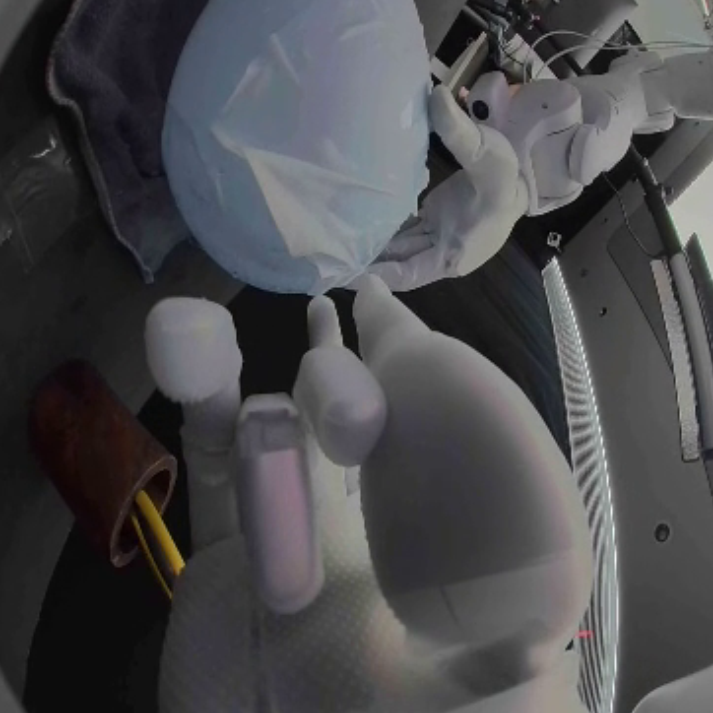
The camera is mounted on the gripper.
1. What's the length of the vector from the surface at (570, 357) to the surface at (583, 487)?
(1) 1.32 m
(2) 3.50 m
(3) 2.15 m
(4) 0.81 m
4
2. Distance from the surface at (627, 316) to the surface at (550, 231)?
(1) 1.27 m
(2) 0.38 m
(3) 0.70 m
1
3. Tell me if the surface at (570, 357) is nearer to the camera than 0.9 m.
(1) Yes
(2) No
2
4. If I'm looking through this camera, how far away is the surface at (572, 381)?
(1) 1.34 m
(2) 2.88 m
1
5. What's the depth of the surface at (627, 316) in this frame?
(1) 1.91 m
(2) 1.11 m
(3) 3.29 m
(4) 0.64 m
2
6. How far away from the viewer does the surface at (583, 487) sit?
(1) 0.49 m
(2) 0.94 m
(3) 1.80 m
2
